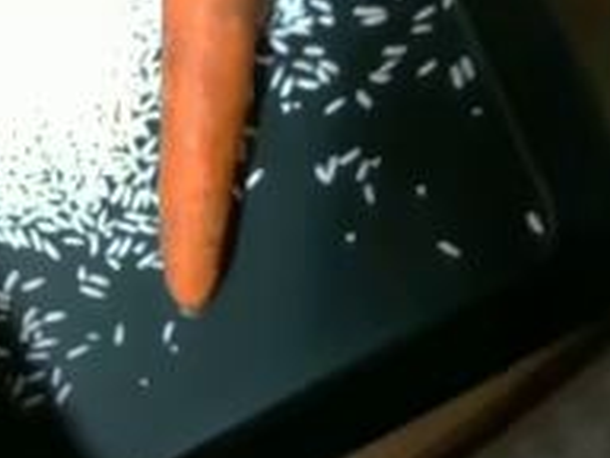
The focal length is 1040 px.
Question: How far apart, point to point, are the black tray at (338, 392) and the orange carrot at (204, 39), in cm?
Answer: 10.9

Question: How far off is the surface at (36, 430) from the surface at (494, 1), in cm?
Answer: 17.4

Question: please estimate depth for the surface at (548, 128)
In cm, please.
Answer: 29.1

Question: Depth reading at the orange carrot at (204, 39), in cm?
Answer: 26.6

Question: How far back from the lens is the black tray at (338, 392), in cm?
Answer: 30.2

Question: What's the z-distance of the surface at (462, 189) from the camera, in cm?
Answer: 30.4

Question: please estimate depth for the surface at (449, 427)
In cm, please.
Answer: 31.4

